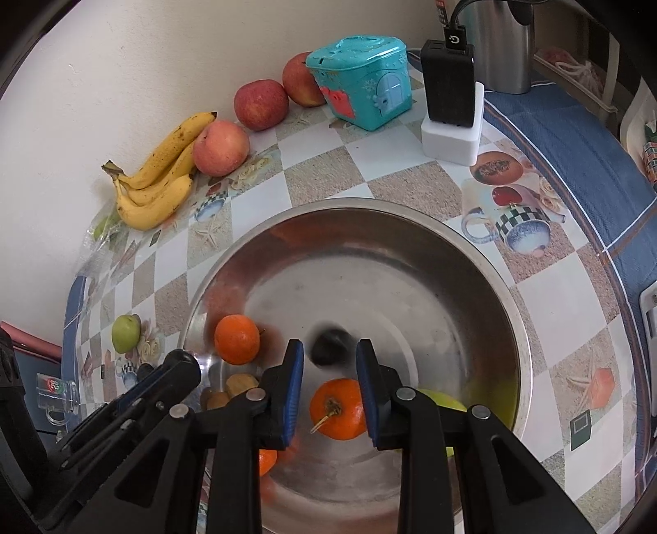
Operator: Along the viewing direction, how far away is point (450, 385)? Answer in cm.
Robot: That's 12.9 centimeters.
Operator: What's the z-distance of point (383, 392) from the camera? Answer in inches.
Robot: Approximately 3.1 inches.
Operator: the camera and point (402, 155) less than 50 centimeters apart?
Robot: Yes
